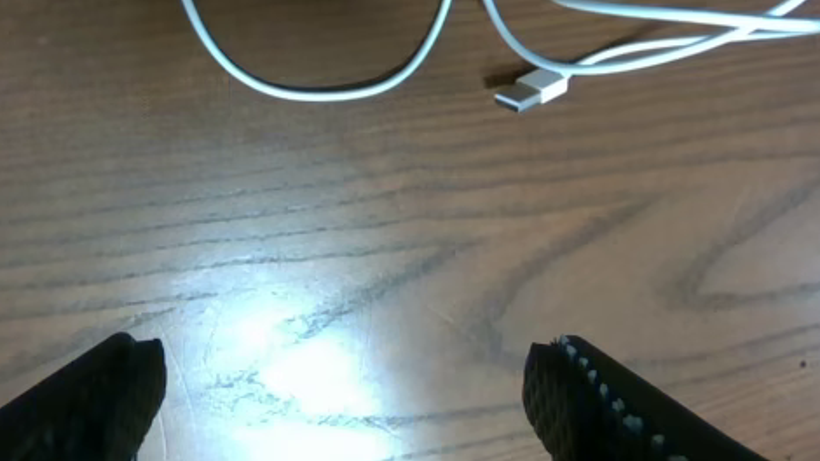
1. what's the side-to-side gap from the fingers to the small plug at pixel column 539, row 88
(A) 7.3 cm left (B) 7.3 cm right
(B)
2. What's the forward offset of the small plug at pixel column 539, row 88 from the fingertips along the tool axis?
(A) 20.3 cm (B) 13.6 cm
(B)
